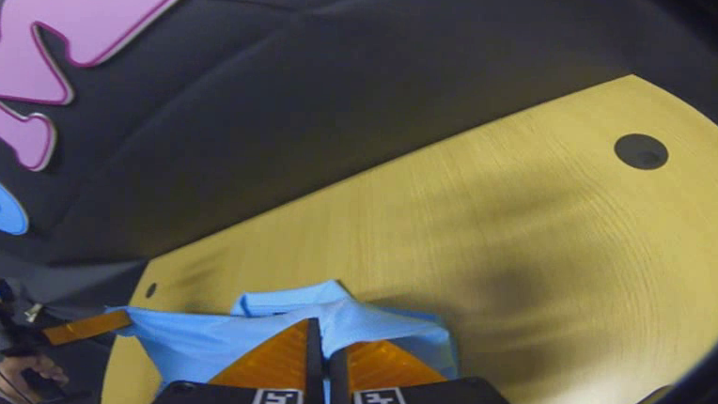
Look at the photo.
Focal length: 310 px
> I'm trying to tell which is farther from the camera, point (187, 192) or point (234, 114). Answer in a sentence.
I'd go with point (187, 192).
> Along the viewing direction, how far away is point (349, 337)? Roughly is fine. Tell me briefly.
Roughly 0.12 m from the viewpoint.
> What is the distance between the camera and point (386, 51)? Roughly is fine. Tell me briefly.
Close to 0.24 m.
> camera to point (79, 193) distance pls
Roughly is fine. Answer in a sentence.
It's about 0.31 m away.
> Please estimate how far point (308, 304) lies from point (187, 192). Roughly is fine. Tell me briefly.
Best guess: 0.25 m.
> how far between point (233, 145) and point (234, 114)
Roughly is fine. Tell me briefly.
Looks like 0.05 m.
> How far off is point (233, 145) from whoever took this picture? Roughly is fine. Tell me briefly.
Close to 0.32 m.
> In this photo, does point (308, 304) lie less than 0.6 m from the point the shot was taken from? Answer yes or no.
Yes.
